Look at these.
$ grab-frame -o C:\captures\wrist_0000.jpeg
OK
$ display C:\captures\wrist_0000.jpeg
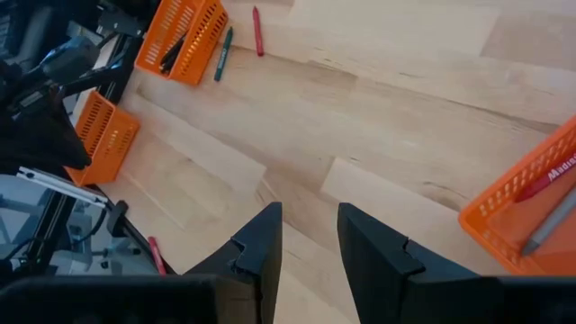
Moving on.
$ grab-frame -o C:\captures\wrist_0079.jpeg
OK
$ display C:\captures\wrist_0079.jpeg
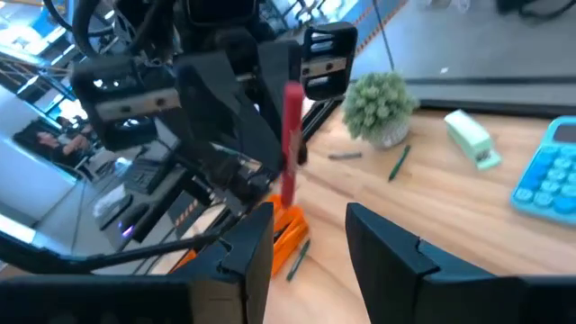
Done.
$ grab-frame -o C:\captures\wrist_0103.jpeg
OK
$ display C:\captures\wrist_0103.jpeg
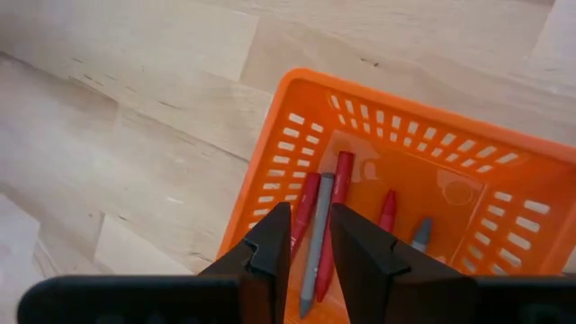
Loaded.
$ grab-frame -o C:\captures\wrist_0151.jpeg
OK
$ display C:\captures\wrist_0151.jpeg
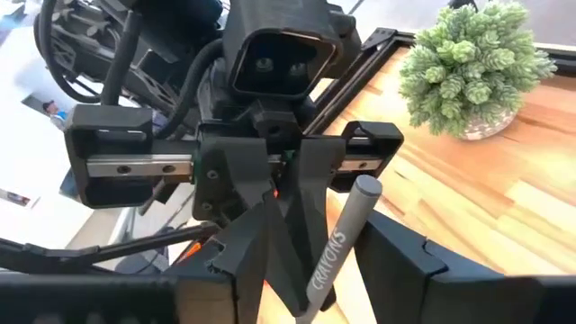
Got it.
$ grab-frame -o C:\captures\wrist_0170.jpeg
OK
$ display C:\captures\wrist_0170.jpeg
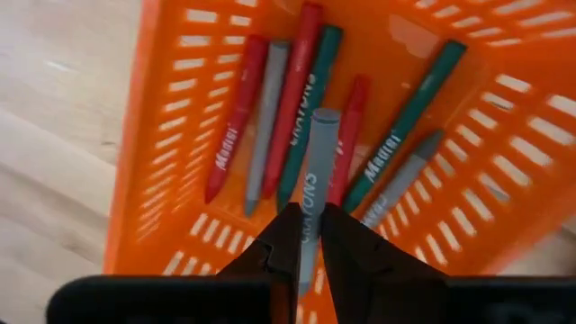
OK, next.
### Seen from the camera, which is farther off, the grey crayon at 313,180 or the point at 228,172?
Looks like the point at 228,172.

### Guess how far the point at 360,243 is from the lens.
Maybe 2.9 inches.

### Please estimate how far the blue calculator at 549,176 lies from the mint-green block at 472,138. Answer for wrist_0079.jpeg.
Estimated: 4.1 inches.

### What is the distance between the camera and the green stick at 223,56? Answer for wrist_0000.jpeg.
It's 17.5 inches away.

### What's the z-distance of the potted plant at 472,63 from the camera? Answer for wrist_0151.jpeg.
It's roughly 11.2 inches from the lens.

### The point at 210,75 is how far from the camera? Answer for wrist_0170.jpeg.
4.3 inches or so.

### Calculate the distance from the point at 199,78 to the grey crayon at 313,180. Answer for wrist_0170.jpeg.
Straight line: 2.2 inches.

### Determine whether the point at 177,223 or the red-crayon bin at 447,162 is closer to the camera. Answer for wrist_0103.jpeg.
The closer one is the red-crayon bin at 447,162.

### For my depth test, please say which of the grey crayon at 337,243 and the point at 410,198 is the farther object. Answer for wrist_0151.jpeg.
The point at 410,198, I'd say.

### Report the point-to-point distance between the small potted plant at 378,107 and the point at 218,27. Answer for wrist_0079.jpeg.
Best guess: 16.0 inches.

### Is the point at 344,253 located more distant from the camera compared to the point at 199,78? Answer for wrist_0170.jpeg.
No.

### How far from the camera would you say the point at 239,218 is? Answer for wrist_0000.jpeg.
Somewhere near 14.7 inches.

